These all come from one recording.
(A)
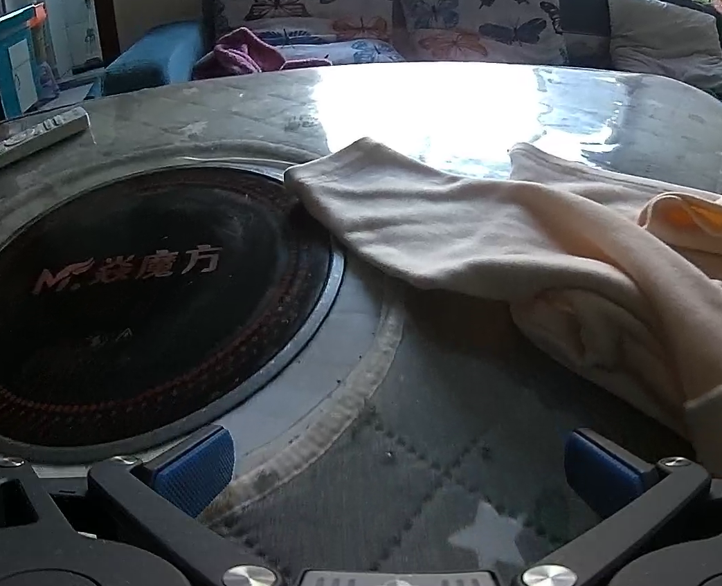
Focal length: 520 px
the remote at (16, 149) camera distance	0.381 meters.
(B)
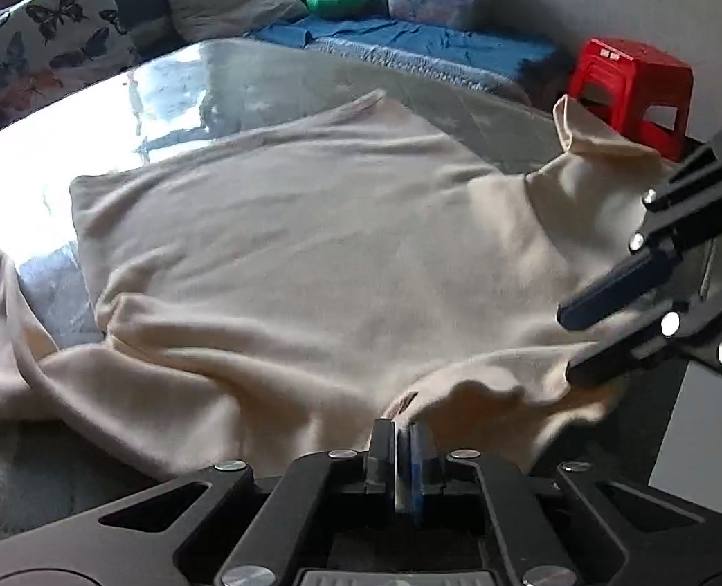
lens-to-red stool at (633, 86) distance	1.220 meters.
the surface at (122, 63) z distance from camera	1.650 meters.
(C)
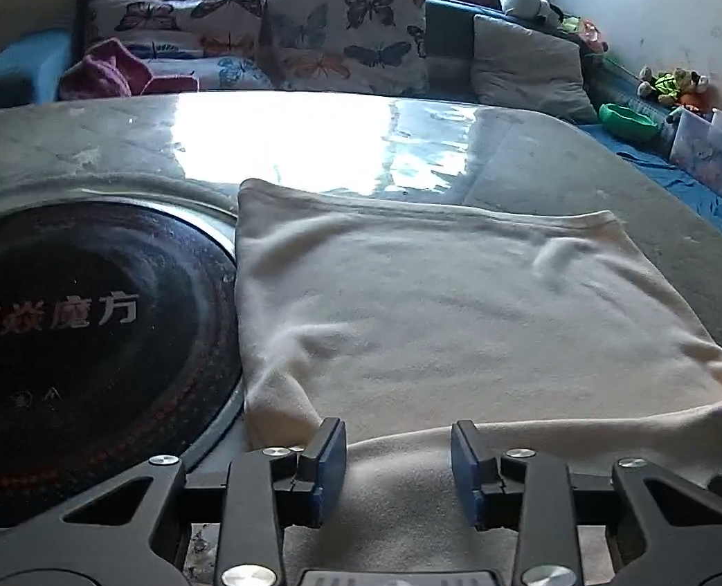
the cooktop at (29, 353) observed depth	0.202 meters.
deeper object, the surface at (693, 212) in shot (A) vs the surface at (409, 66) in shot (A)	The surface at (409, 66) in shot (A).
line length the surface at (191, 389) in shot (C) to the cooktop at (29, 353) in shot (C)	0.085 meters.
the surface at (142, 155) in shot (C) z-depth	0.366 meters.
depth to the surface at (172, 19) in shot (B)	1.857 meters.
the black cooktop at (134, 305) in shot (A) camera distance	0.234 meters.
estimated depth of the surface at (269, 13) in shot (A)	1.499 meters.
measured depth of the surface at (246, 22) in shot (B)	1.903 meters.
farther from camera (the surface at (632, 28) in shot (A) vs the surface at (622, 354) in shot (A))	The surface at (632, 28) in shot (A).
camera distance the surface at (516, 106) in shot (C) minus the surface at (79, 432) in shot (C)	1.746 meters.
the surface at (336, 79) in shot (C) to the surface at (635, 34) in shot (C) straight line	1.619 meters.
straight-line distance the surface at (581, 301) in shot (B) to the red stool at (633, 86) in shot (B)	1.349 meters.
